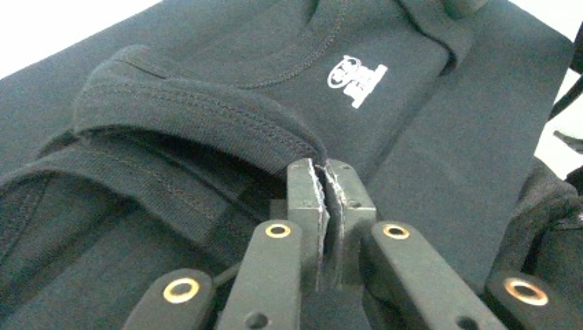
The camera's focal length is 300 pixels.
> What's the depth to point (172, 241), in cm?
9.7 cm
> Tell me how far it is between point (238, 253) and point (538, 238). [cm]
18.1 cm
> Does point (538, 238) appear closer to the camera than point (88, 106) in this picture? Write 1 for yes and 0 for no.
0
> How far back from the lens is point (54, 87), in cm?
13.3 cm
> I want to know how far point (52, 230) is from the camera. [cm]
10.9 cm
> How far away does point (227, 165) sit from the point where this was shot, in cm?
10.5 cm
